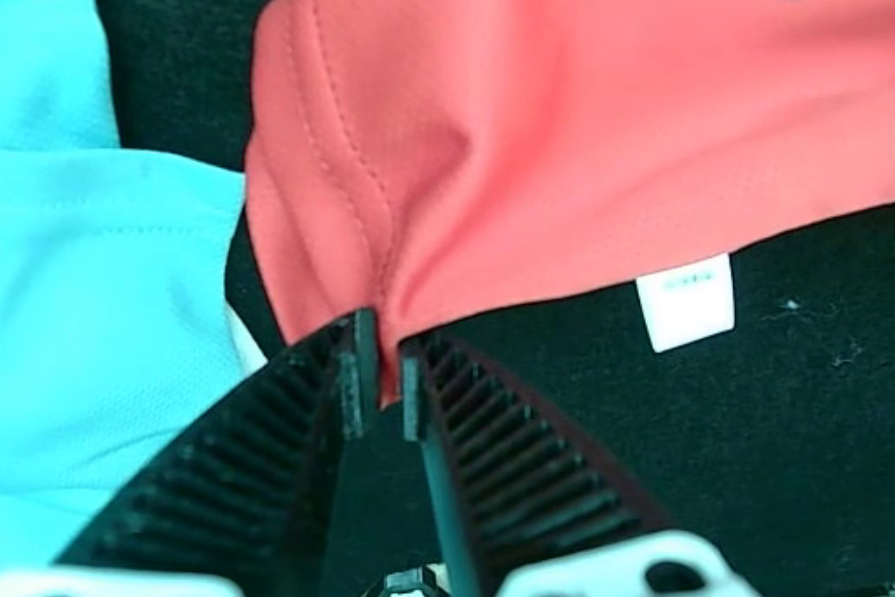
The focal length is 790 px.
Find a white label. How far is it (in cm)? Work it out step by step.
Pixel: (686, 299)
Edge pixels: (644, 316), (734, 292)
Size in pixels = sqrt((734 - 644)^2 + (316 - 292)^2) = 93 px
True size: about 2.4 cm
Distance = focal length * true size / size in pixels = 790 * 2.4 / 93 = 20.4 cm
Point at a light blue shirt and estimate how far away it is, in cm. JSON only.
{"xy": [37, 292], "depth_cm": 17.1}
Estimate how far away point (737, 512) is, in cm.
24.4
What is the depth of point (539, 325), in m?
0.213
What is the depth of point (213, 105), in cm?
17.7
